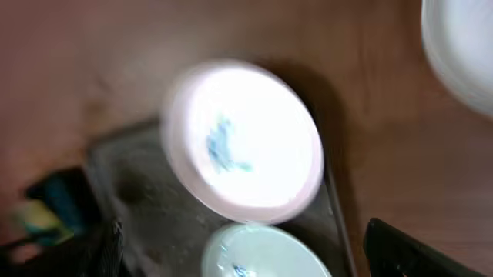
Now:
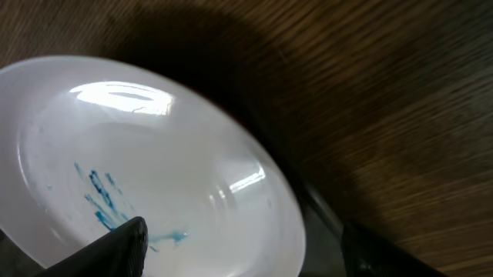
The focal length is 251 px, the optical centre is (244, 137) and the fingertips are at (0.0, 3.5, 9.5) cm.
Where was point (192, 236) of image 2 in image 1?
[251, 170]
